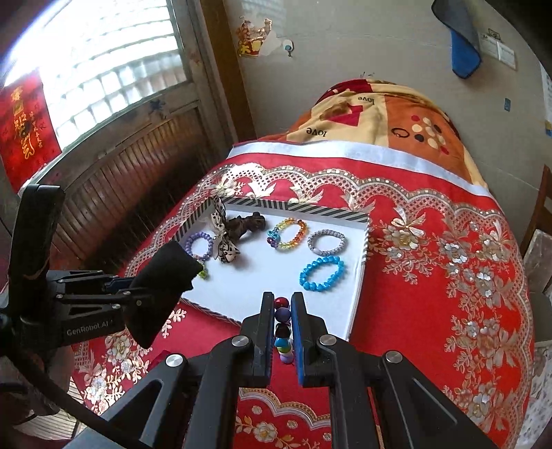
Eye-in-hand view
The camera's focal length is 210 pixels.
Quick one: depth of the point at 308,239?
Roughly 34.6 centimeters
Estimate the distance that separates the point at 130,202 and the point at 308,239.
Roughly 50.5 centimeters
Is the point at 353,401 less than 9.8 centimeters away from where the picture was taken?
Yes
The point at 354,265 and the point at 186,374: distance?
Roughly 29.0 centimeters
